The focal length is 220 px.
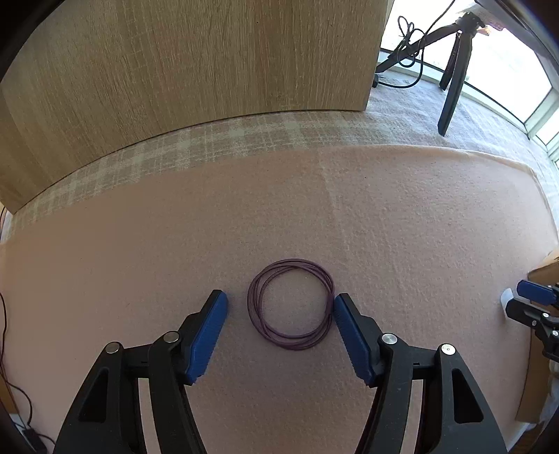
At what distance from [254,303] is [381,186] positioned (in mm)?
136

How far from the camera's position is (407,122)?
20.5cm

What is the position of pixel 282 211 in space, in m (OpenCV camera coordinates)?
(0.001, -0.018, 0.153)

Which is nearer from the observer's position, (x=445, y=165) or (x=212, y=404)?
(x=212, y=404)

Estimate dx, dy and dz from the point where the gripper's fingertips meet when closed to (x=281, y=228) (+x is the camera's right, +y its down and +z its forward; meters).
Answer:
(0.000, -0.041, 0.018)

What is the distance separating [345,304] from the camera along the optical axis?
10.7 cm

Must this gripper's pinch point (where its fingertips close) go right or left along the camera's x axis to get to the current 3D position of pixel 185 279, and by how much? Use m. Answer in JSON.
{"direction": "left", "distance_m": 0.065}

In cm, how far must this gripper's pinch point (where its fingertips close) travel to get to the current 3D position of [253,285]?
1.8

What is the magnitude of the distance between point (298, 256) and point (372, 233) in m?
0.059

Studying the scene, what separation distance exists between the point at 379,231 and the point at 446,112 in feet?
0.712

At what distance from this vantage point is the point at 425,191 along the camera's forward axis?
0.167 m

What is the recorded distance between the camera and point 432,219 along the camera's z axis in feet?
0.517

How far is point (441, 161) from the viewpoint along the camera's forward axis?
183 mm

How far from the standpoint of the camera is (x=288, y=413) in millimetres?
107

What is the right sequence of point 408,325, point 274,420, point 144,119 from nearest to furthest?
point 274,420 → point 408,325 → point 144,119

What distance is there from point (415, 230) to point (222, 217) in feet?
0.501

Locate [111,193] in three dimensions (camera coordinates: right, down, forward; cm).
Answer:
(-16.1, -4.1, 15.4)

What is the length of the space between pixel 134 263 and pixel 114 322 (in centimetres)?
5.1

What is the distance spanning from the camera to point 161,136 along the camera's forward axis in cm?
18.0

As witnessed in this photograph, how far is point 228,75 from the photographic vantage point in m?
0.145

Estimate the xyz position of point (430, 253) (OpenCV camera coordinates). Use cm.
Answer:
(12.4, 1.4, 14.7)

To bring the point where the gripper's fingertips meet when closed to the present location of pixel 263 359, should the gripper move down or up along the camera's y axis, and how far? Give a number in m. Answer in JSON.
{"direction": "down", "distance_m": 0.043}

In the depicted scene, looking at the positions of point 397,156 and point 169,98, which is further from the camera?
point 397,156

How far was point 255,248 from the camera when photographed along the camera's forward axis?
143 millimetres

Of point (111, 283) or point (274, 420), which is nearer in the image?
point (274, 420)

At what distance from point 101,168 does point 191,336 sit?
21.5cm

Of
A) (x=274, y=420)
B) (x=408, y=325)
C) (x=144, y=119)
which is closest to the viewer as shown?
(x=274, y=420)
